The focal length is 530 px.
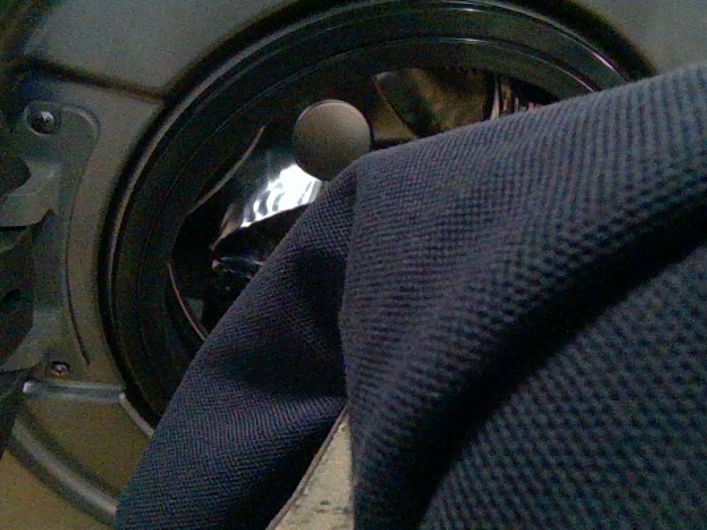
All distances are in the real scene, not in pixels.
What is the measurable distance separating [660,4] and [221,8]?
8.71 inches

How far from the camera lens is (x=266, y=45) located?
258 millimetres

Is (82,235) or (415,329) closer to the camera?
(415,329)

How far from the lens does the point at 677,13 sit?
27.6cm

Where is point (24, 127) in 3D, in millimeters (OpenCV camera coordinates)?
(-152, -64, 246)

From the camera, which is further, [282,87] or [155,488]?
[282,87]

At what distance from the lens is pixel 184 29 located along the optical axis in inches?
9.66

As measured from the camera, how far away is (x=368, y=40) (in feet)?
0.878

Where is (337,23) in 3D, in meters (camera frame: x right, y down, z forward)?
(-0.008, -0.118, 0.260)

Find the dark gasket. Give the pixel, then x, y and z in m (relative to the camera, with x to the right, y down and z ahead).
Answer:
(136, 291), at (-0.125, 0.015, 0.304)

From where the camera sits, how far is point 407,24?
10.52 inches

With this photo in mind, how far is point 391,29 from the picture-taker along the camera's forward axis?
26.7cm

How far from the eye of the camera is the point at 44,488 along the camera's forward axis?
339mm

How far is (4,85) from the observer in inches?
9.22

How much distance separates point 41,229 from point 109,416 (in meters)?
0.136

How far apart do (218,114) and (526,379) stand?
0.810 ft

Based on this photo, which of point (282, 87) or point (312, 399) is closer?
point (312, 399)

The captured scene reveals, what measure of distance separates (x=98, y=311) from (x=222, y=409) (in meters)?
0.239
